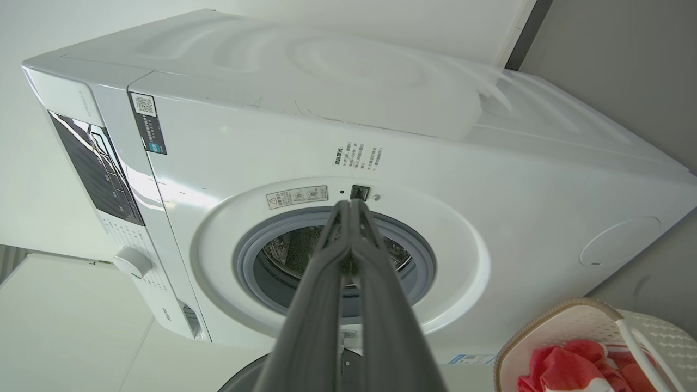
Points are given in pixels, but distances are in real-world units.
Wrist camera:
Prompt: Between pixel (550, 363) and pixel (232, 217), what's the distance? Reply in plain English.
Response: About 537 millimetres.

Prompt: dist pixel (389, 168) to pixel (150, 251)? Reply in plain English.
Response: Roughly 385 millimetres.

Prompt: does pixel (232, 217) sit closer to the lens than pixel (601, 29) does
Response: Yes.

